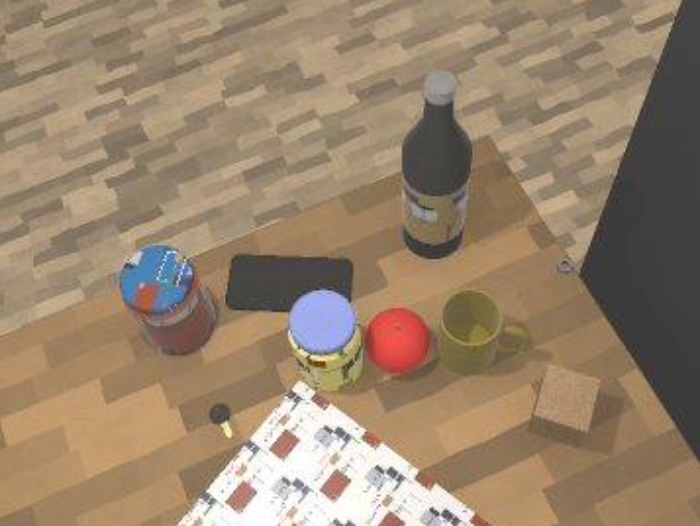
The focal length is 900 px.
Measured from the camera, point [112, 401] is 106cm away.
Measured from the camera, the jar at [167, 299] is 97cm away.
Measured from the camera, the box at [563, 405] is 96cm away.
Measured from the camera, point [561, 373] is 98cm away.
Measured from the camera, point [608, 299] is 175cm away.
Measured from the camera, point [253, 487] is 100cm away.
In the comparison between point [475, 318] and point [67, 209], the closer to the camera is point [475, 318].
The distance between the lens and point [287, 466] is 101cm.
